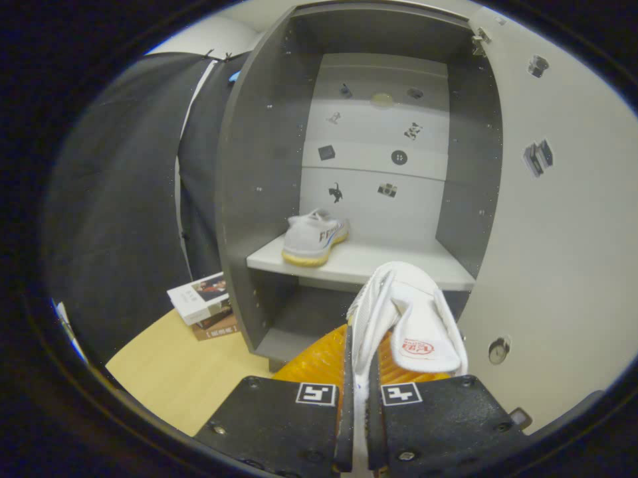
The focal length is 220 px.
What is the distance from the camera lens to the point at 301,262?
0.935ft

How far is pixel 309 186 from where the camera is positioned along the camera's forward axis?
521 millimetres

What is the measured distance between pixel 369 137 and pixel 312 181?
0.185 m

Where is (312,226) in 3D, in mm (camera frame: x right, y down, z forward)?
(-9, -19, 288)

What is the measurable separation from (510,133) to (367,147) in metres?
0.336

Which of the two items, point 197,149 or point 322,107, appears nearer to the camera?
point 322,107

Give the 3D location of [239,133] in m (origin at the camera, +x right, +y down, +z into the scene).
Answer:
(-0.111, -0.159, 0.244)

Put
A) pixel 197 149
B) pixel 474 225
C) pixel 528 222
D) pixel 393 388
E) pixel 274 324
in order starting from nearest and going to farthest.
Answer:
pixel 393 388
pixel 528 222
pixel 474 225
pixel 274 324
pixel 197 149

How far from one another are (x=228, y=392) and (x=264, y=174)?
508 mm

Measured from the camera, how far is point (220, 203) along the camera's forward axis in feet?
0.825

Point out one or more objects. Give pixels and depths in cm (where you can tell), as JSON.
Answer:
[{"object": "cabinet door", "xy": [562, 219]}, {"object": "round knob", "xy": [498, 350]}, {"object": "pale wooden floor", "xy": [184, 378]}, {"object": "open shoe cabinet", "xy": [256, 159], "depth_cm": 30.5}, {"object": "white shelf", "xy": [373, 255], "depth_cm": 35.3}, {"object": "white shoe", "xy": [413, 318]}]

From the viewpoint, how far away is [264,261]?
0.306 meters

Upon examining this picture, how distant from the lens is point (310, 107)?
46.0 cm

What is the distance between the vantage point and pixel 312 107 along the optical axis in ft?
1.509

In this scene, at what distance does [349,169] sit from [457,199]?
0.255 metres

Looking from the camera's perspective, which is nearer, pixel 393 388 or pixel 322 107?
pixel 393 388

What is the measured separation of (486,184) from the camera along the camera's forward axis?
243mm

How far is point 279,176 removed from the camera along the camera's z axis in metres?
0.400
